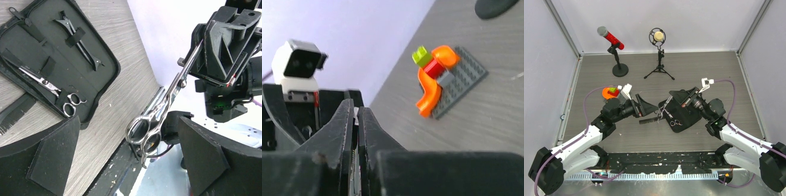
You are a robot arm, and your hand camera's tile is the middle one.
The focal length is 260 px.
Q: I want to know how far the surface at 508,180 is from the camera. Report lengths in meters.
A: Estimated at 0.035 m.
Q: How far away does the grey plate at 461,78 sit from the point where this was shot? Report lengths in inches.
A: Maybe 19.9 in.
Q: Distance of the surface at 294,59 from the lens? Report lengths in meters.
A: I'd say 0.290 m.
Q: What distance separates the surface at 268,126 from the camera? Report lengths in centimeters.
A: The camera is 24.6 cm from the surface at 268,126.
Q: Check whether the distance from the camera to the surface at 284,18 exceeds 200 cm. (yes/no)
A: no
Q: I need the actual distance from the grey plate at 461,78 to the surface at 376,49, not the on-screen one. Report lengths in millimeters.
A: Roughly 385 mm in a straight line.
